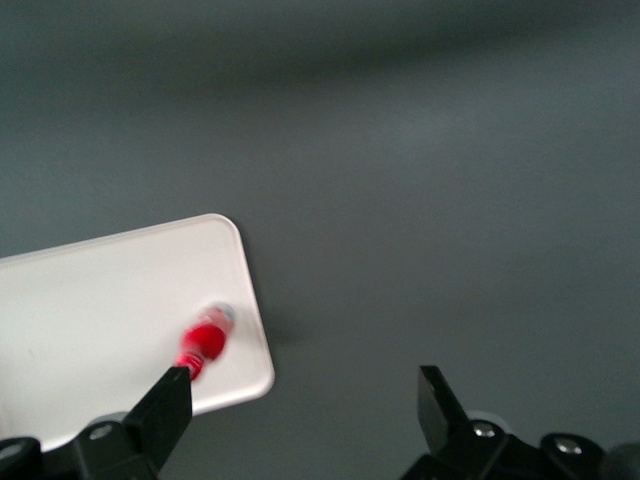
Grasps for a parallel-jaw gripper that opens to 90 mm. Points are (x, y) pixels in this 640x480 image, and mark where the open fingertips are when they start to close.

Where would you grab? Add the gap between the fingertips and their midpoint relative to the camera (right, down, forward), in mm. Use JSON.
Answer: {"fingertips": [[173, 334], [229, 366]], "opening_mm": 76, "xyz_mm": [-143, 128, 448]}

